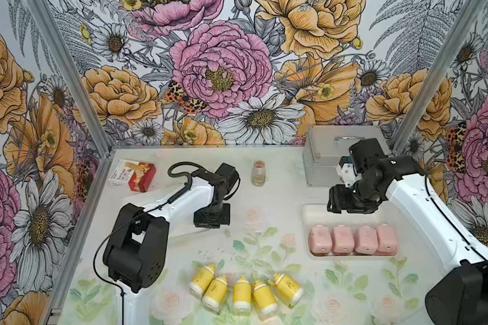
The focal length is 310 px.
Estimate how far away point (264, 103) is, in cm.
111.7
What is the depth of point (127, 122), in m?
1.188
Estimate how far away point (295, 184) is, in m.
1.123
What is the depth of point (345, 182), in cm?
75.6
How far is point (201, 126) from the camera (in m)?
1.200
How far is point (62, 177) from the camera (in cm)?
97.7
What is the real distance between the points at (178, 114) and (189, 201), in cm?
61.9
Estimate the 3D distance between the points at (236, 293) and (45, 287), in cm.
56.8
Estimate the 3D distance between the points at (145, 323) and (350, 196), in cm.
53.4
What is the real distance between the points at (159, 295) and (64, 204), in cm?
43.9
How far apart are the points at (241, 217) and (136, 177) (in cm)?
39.9
